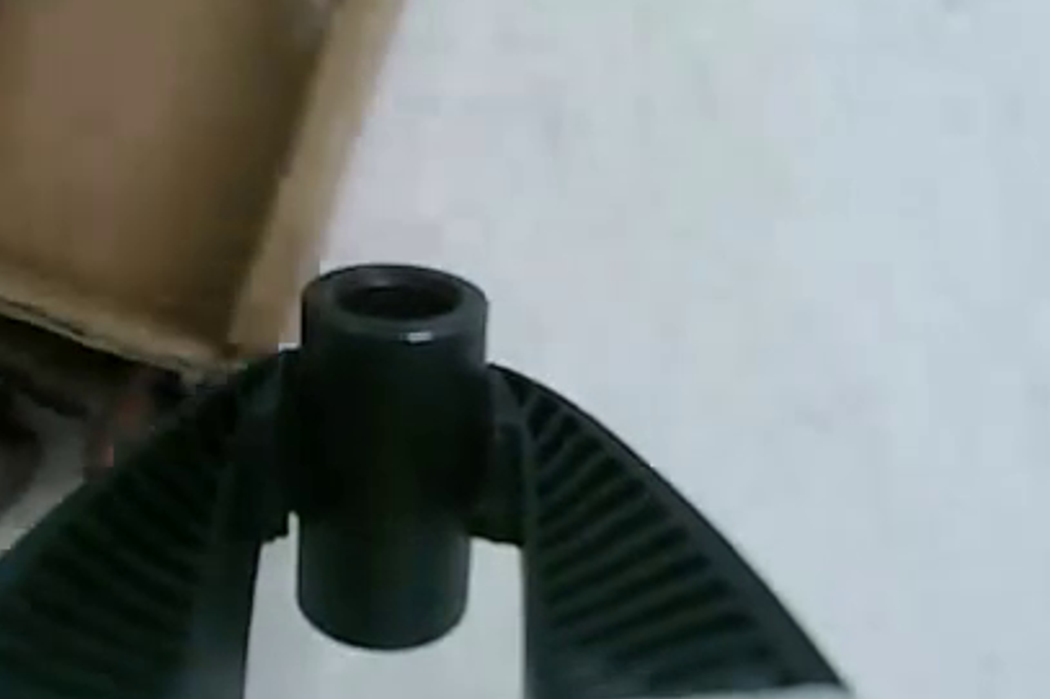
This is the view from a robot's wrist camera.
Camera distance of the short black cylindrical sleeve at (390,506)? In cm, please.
Roughly 11.8 cm.
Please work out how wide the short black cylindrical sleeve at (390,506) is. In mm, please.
roughly 22 mm
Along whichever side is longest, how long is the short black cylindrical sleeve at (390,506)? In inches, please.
It's about 1.6 in long.
